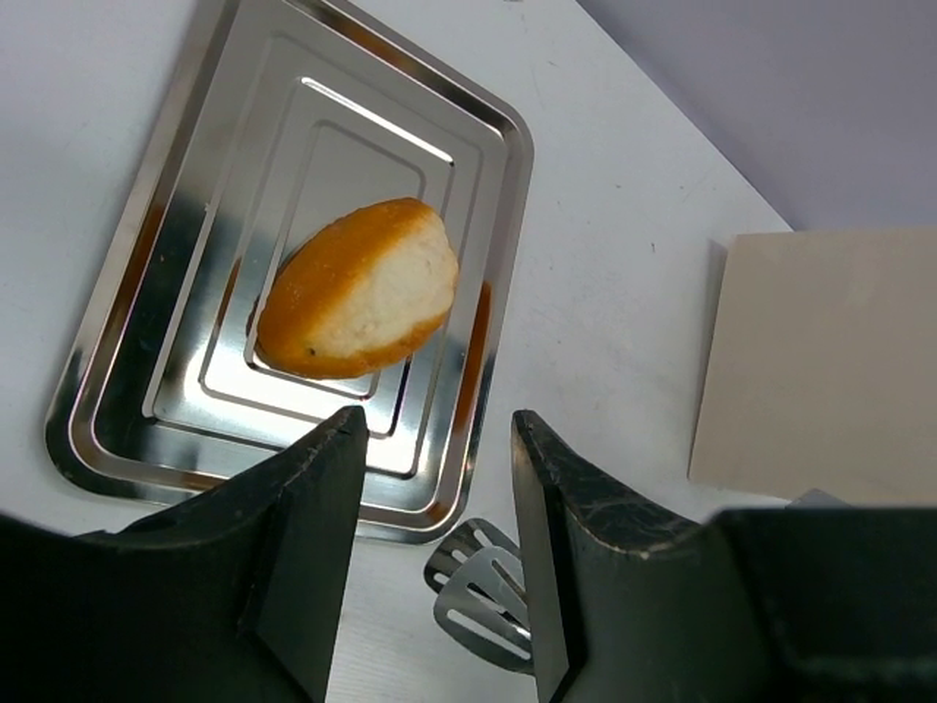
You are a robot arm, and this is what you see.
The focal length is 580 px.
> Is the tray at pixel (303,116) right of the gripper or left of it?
left
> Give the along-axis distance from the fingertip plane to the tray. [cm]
28.8 cm
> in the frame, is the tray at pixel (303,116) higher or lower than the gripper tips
higher
